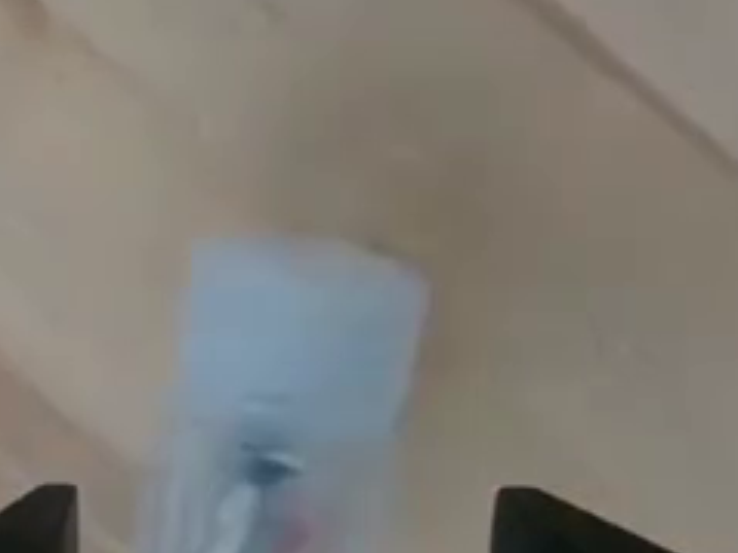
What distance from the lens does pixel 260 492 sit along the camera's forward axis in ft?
0.496

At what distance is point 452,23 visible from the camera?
0.446 feet

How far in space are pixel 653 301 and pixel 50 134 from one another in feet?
0.290

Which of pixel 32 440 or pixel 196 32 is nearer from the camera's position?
pixel 196 32

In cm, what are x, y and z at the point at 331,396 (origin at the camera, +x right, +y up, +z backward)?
(-0.6, -1.8, -14.7)

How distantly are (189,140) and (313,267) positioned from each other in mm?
26

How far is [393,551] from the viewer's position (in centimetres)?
15.7

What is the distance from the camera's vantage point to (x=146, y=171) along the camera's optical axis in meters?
0.147

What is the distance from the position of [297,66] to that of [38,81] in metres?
0.039

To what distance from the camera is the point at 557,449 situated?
0.150 metres

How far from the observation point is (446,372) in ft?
0.487

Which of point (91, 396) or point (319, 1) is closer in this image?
point (319, 1)

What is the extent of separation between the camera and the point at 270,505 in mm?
151

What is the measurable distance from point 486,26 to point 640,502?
0.070 m

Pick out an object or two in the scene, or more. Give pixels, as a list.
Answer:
- small clear vial [270, 520]

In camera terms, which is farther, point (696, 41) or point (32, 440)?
point (32, 440)

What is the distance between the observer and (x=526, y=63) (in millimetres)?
136

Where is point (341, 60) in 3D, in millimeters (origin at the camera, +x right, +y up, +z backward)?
(-4, 29, -139)
